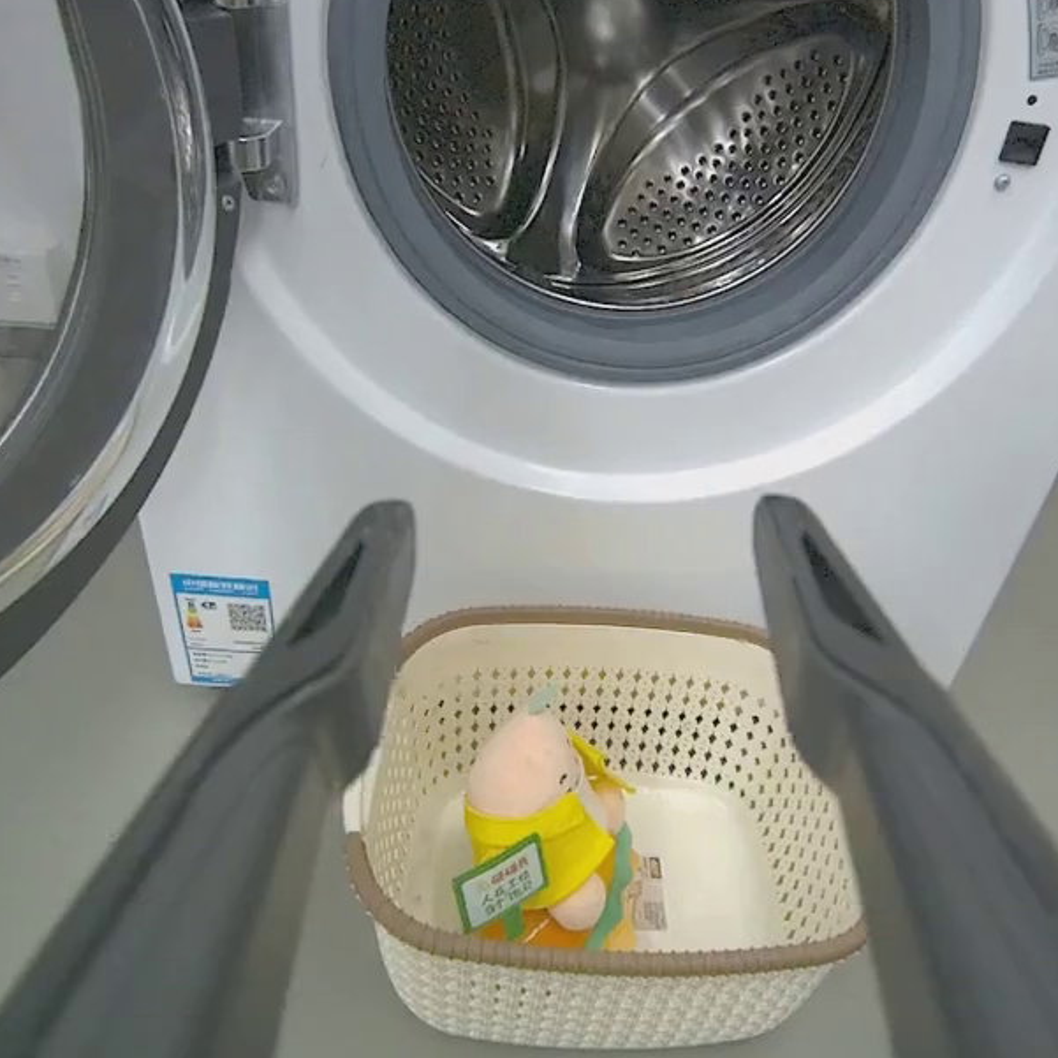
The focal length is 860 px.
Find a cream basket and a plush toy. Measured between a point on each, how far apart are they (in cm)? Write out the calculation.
Cream basket: at (662, 678), depth ≈ 61.8 cm
Plush toy: at (546, 793), depth ≈ 47.8 cm
Difference across the image ≈ 8.0 cm
Depth difference = 61.8 - 47.8 = 14.0 cm
Straight-line distance = √(difference across the image² + depth difference²) = √(8.0² + 14.0²) = 16.1 cm
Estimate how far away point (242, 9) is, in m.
0.413
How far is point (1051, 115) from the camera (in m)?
0.458
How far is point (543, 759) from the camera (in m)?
0.487
